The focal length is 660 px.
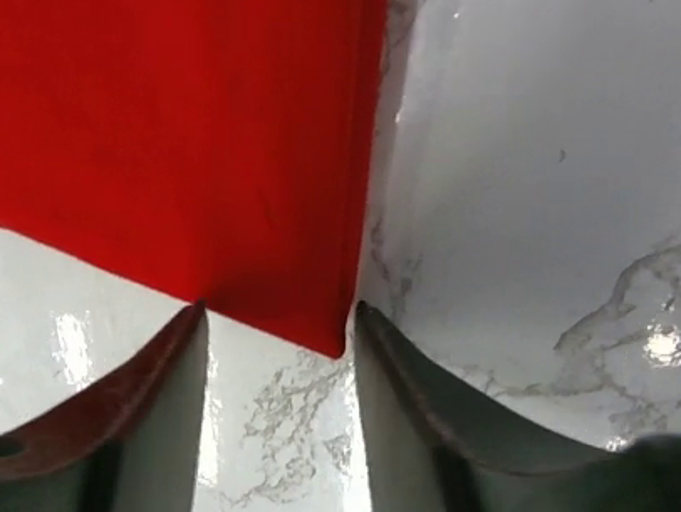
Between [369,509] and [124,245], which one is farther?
[369,509]

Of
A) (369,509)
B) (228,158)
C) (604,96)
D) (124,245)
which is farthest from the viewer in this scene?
(369,509)

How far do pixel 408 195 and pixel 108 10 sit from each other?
2.86 inches

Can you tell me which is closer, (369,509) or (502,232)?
(502,232)

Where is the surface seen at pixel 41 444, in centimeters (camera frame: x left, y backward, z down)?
(3.5, -7.4, 2.2)

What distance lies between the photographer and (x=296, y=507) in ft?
0.65

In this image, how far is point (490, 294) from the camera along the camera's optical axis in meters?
0.14

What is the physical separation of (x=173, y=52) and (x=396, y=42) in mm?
44

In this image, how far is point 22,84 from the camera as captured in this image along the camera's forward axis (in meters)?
0.15

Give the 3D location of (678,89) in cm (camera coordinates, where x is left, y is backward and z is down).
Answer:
(-5.4, -10.8, -2.7)

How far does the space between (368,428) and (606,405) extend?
0.05 metres

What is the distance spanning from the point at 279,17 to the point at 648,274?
0.268ft

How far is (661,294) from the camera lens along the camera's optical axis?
12.4 centimetres

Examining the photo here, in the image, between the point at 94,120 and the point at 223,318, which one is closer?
the point at 94,120

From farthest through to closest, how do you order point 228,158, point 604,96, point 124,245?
1. point 124,245
2. point 228,158
3. point 604,96

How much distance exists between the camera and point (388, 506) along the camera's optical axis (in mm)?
103

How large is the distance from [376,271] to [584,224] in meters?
0.04

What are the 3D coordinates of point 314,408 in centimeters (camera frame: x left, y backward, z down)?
(0.7, -17.4, 4.0)

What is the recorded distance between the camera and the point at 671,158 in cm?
11.3

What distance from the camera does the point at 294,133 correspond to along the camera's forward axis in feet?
0.42

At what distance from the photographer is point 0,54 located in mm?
146

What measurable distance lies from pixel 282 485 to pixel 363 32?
0.439ft

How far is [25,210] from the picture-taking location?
6.63 inches
